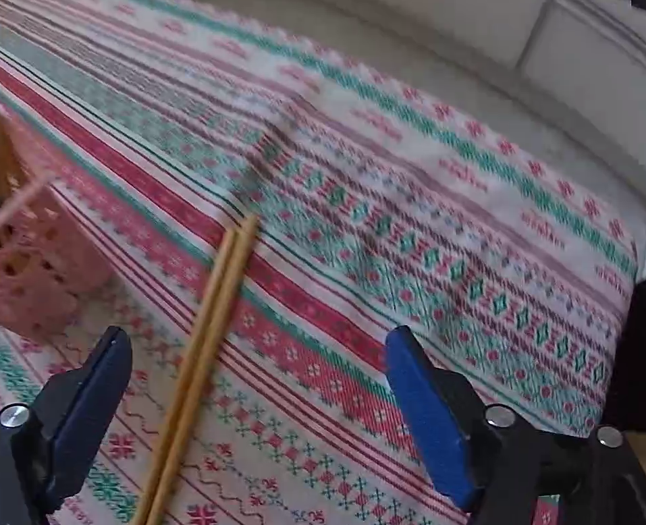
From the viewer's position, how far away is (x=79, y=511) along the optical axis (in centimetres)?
16.9

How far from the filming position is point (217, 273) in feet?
0.782

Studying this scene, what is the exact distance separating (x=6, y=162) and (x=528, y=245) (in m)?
0.327

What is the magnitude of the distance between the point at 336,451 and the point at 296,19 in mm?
935

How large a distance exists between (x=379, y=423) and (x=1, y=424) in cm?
18.7

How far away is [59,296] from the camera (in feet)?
0.667

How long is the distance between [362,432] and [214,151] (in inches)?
8.15

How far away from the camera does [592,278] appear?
263 millimetres

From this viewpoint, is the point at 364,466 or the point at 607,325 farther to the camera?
the point at 607,325

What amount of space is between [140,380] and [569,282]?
11.27 inches

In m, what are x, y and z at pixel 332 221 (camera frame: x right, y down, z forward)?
(0.006, -0.026, 0.264)

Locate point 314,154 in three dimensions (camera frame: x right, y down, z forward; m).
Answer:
(-0.005, -0.075, 0.284)

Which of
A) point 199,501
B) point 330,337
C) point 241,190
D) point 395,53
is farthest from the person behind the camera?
point 395,53

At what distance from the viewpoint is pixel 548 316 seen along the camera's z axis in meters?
0.248

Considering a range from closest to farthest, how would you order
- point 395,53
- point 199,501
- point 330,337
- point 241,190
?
point 199,501
point 330,337
point 241,190
point 395,53

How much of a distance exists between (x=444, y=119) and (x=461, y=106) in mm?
546

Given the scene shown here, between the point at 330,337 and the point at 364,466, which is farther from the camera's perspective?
the point at 330,337

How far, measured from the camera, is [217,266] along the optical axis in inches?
9.46

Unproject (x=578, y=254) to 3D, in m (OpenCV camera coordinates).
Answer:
(0.193, -0.002, 0.271)

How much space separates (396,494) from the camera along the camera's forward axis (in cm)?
19.7

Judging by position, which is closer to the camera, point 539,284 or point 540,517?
point 540,517

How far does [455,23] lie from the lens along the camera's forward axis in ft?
2.272

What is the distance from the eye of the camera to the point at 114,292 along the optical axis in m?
0.229
